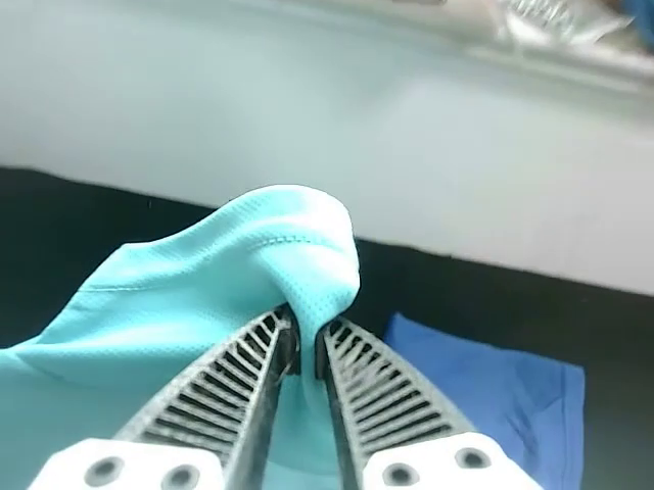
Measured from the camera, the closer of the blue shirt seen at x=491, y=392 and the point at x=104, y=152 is the blue shirt seen at x=491, y=392.
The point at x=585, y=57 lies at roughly 31.8 centimeters from the camera.
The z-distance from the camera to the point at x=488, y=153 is 43.1 centimeters.
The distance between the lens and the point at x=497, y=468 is 7.4 centimeters.
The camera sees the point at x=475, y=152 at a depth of 43.4 centimeters.
